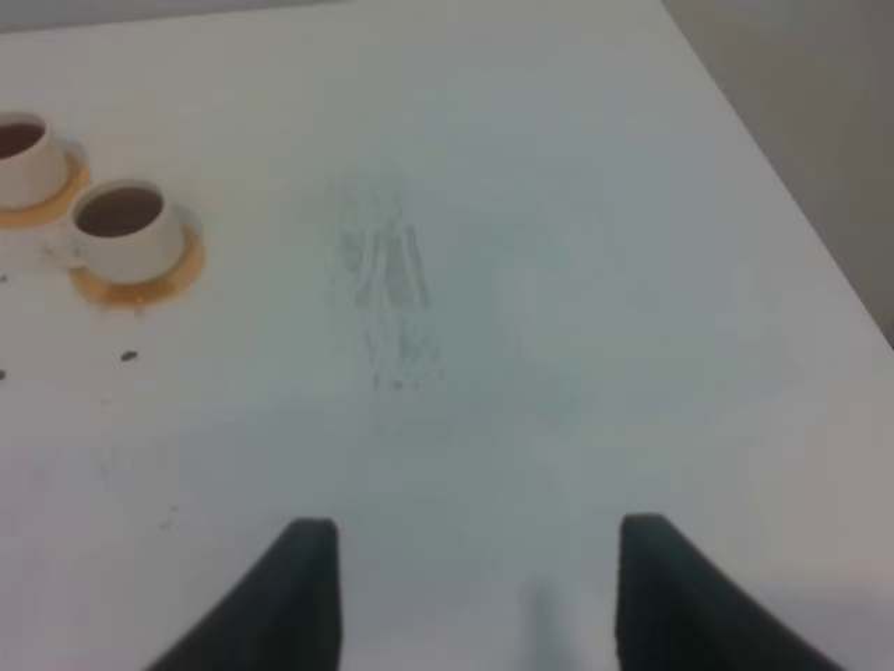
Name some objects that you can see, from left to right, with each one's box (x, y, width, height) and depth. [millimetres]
1. round wooden coaster: [0, 152, 91, 77]; 517 mm
2. white coffee cup: [46, 179, 140, 106]; 484 mm
3. round wooden coaster: [70, 226, 135, 87]; 476 mm

